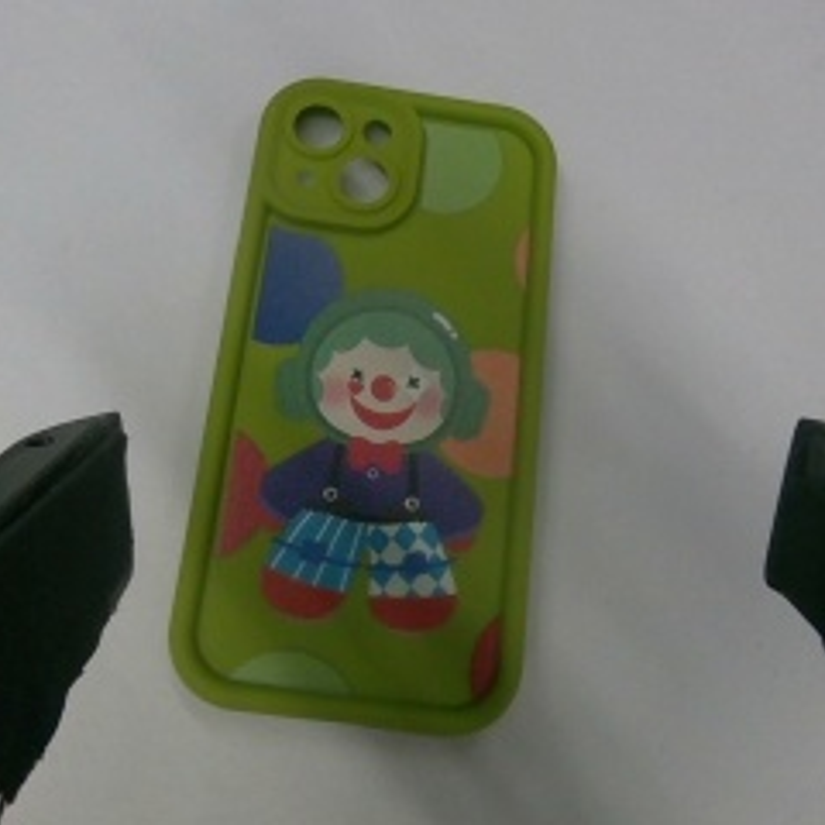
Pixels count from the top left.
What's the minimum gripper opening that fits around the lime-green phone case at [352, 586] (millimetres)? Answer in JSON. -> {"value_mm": 74}
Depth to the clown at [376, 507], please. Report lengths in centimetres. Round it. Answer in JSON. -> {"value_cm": 16}
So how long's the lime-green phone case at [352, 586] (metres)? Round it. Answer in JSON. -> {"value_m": 0.15}
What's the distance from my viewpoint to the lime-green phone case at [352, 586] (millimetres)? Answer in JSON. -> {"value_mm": 161}
